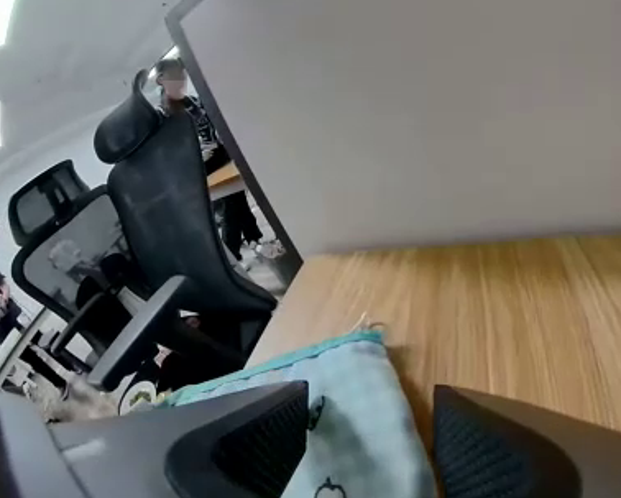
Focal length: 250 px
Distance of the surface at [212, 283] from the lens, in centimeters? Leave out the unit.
73.2
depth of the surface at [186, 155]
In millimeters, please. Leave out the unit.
588
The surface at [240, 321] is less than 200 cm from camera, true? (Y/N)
Y
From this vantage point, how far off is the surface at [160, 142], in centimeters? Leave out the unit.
60.9
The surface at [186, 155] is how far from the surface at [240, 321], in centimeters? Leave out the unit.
47.9
